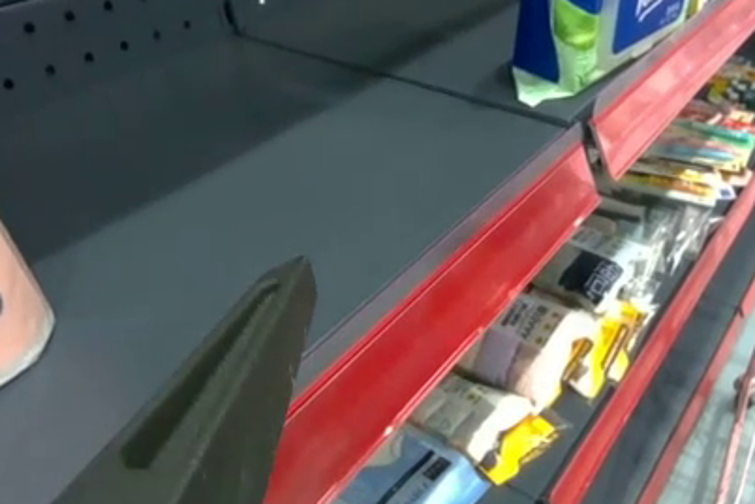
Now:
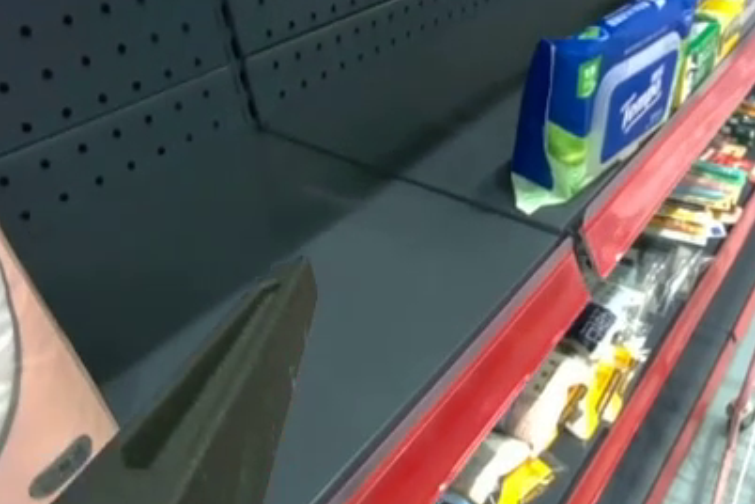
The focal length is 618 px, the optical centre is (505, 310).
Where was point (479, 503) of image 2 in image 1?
[477, 459]
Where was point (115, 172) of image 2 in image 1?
[73, 67]
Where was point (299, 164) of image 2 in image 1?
[279, 65]
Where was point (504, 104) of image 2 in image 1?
[504, 13]
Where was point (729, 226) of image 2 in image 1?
[739, 189]
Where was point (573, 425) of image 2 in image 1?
[578, 383]
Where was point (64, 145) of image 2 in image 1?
[12, 29]
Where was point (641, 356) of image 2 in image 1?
[649, 311]
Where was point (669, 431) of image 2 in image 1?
[674, 405]
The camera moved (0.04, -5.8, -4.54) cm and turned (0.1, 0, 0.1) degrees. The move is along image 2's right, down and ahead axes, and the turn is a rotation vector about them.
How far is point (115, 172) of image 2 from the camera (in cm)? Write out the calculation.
In image 1: (73, 67)
Lens distortion: small
Corrected for the turn = (73, 67) rotated by (-0.1, 0, -0.1) degrees = (73, 69)
Disparity in y = 69 - 172 = -103 px
Pixels from centre = 69 - 310 = -241 px
Depth = (focal length × move down - pixels from centre × move ahead) / disparity = (618 × (-5.8) - (-241) × (-4.54)) / (-103) = (-3584.4 - 1094.14) / (-103) = -4678.54 / (-103) = 45.4 cm
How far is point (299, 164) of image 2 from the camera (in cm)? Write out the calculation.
In image 1: (279, 65)
Lens distortion: small
Corrected for the turn = (279, 65) rotated by (-0.1, 0, -0.1) degrees = (279, 67)
Disparity in y = 67 - 164 = -97 px
Pixels from centre = 67 - 310 = -243 px
Depth = (focal length × move down - pixels from centre × move ahead) / disparity = (618 × (-5.8) - (-243) × (-4.54)) / (-97) = (-3584.4 - 1103.22) / (-97) = -4687.62 / (-97) = 48.3 cm
